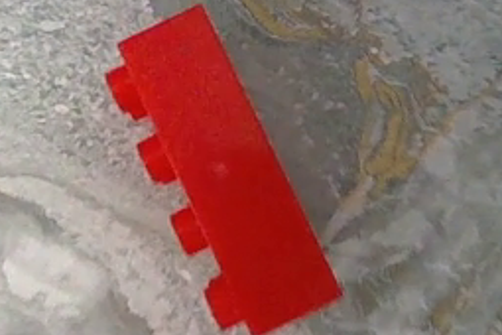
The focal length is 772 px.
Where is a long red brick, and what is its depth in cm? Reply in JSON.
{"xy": [221, 170], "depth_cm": 15.2}
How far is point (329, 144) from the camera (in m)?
0.180
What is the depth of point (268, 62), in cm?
18.4
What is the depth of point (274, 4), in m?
0.186
